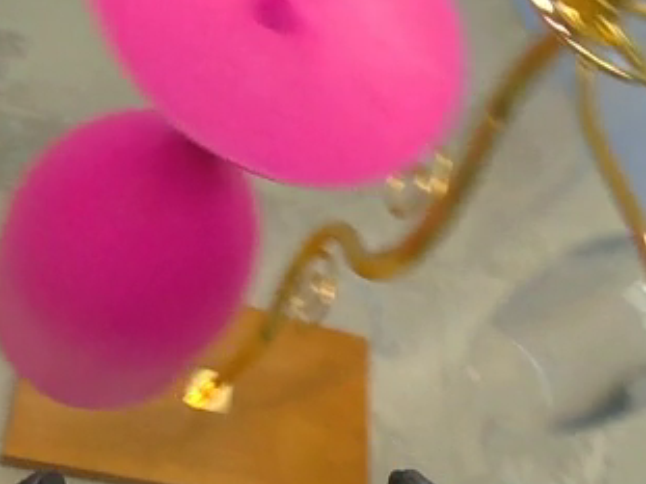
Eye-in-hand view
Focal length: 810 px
Camera-to-spot at 532,192 range? Roughly is fine.
It's roughly 28 inches from the lens.
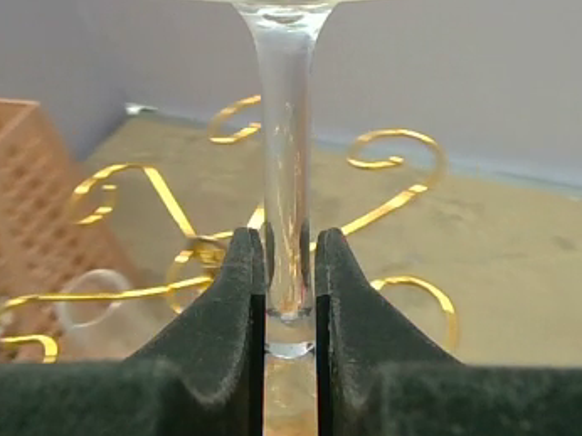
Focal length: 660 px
Camera-to-spot at 550,86 range? Roughly is fine.
It's roughly 27 inches from the lens.
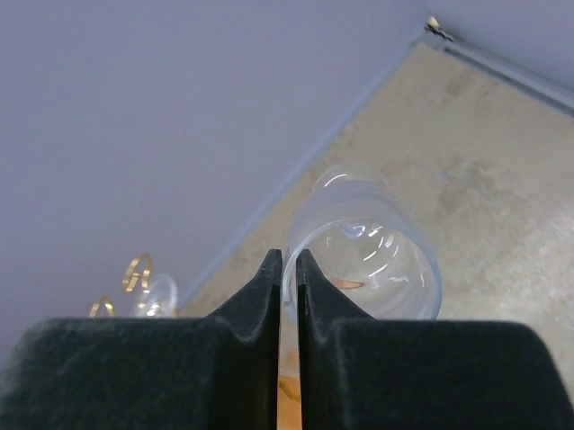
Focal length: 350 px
Camera-to-spot at 147,108 range? Roughly is fine.
It's roughly 25 inches from the lens.
